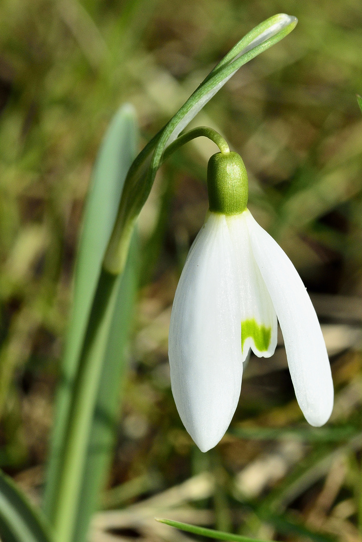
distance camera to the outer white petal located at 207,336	71 mm
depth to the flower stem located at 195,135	73 mm
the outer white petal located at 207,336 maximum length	20 mm
